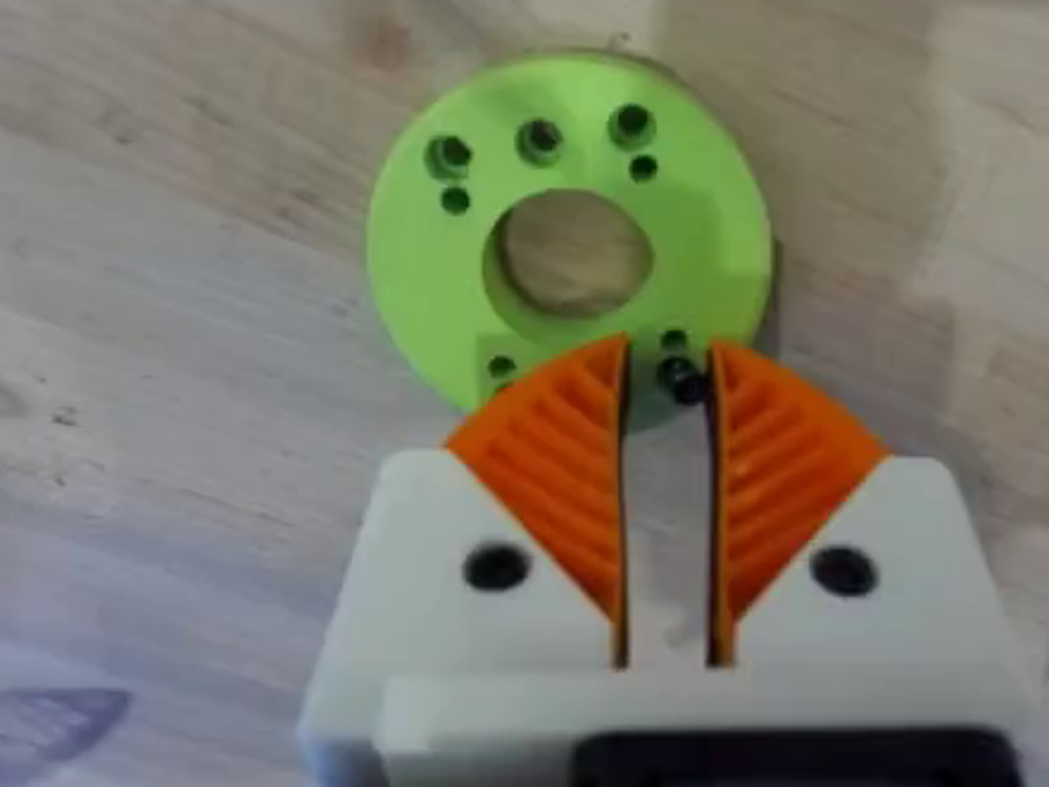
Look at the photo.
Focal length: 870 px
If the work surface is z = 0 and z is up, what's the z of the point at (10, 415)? 0.000 metres
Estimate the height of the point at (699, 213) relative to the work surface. 0.019 metres
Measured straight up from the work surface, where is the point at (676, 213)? 0.020 metres
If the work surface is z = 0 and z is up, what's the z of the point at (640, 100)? 0.019 metres
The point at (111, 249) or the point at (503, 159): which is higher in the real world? The point at (503, 159)
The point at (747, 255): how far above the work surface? 0.019 metres
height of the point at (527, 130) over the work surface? 0.017 metres
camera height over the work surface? 0.201 metres
